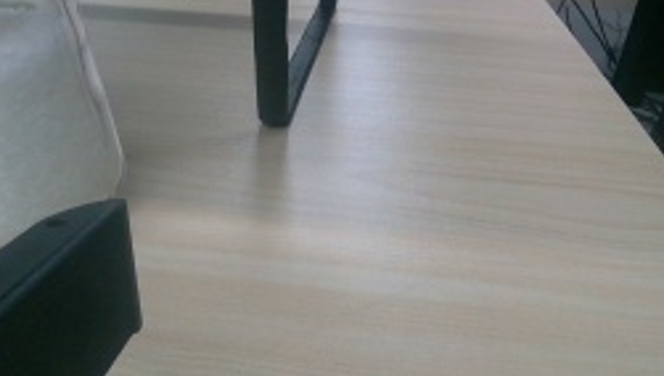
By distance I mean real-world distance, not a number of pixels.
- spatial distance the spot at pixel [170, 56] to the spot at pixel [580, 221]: 9 inches.
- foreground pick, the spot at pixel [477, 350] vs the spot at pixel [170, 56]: The spot at pixel [477, 350].
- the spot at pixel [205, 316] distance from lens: 6 inches.
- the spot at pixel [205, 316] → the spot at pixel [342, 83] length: 7 inches.
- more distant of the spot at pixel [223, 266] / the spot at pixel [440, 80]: The spot at pixel [440, 80].
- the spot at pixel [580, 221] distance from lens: 8 inches.
